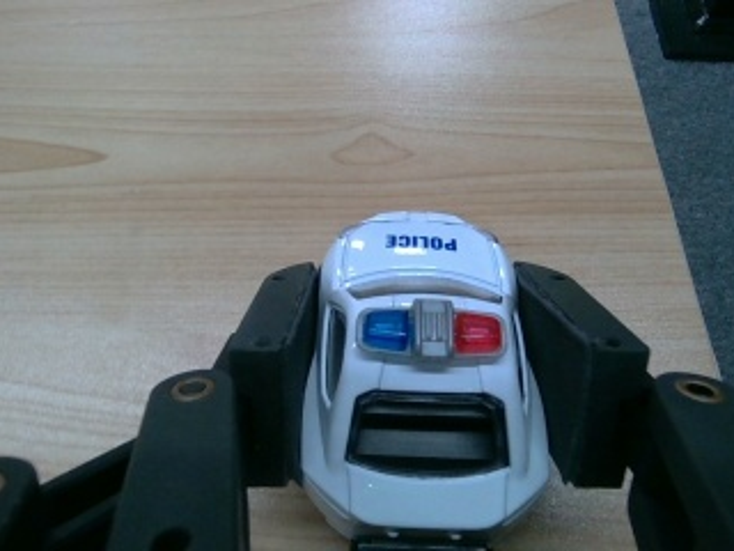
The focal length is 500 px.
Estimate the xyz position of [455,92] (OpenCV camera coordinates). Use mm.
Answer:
(26, -54, 146)

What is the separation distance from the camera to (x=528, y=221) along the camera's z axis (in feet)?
0.41

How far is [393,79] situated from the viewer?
14.9 centimetres

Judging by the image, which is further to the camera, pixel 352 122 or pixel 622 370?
pixel 352 122

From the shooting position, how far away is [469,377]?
0.08 m

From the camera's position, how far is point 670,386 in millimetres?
67

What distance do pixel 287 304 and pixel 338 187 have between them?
56mm

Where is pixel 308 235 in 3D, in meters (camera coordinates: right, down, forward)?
(-0.015, -0.010, 0.125)

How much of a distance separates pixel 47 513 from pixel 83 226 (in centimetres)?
8.6

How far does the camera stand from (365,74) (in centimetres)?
15.0

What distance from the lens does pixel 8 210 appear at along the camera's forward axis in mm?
130

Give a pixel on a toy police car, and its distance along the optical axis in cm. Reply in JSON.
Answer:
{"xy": [420, 379], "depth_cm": 7.7}

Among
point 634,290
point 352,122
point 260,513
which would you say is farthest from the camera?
point 352,122

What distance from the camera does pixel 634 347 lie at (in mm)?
69

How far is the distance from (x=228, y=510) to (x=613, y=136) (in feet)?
0.45

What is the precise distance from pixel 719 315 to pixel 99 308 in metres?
0.93

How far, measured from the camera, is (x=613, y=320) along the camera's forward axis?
0.08m

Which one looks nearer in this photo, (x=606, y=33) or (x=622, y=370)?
(x=622, y=370)
